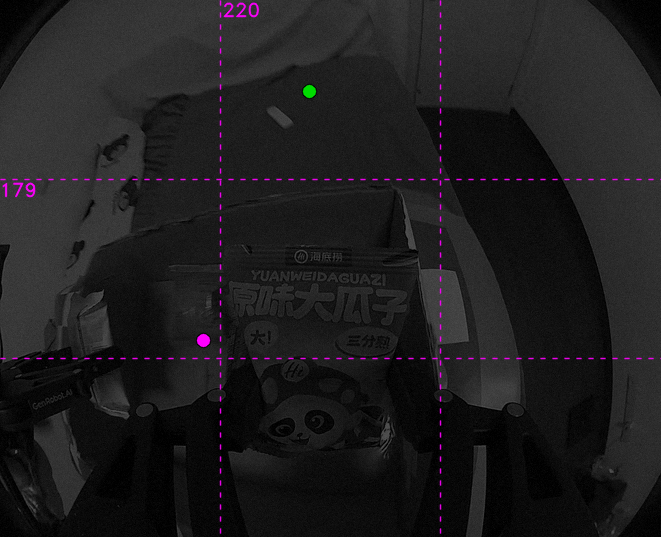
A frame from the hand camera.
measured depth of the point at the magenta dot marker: 245 millimeters.
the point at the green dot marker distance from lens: 860 millimeters.
